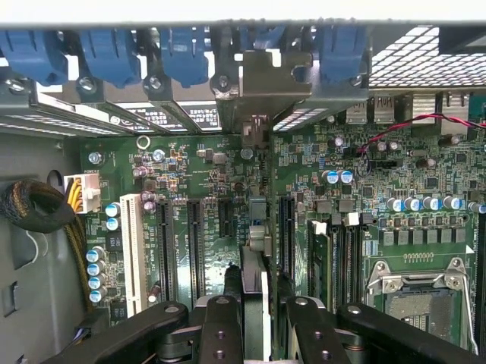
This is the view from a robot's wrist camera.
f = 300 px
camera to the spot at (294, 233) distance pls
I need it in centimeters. 20.2
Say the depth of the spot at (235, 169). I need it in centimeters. 20.2
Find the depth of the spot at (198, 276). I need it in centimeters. 20.5
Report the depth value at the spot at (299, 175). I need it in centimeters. 20.3
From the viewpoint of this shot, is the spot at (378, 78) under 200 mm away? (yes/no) yes
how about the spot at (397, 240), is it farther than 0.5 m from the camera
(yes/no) no
